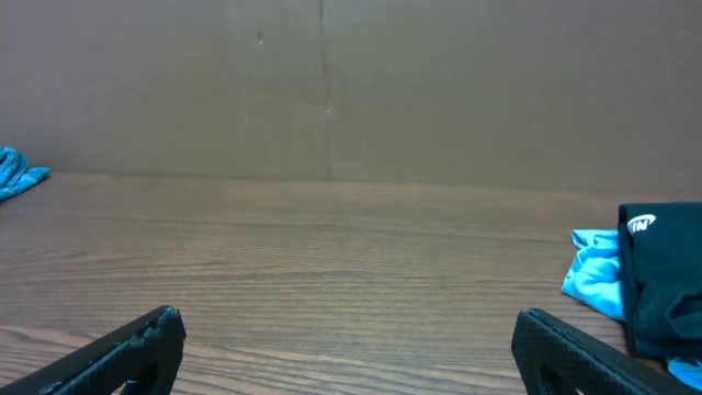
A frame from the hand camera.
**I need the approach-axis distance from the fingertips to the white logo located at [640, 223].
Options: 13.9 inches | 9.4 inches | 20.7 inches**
9.4 inches

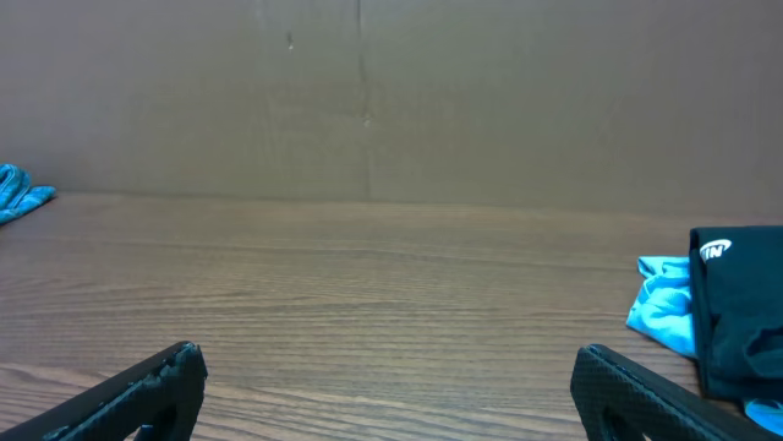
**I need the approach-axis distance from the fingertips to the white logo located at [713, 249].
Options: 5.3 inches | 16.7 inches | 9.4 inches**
9.4 inches

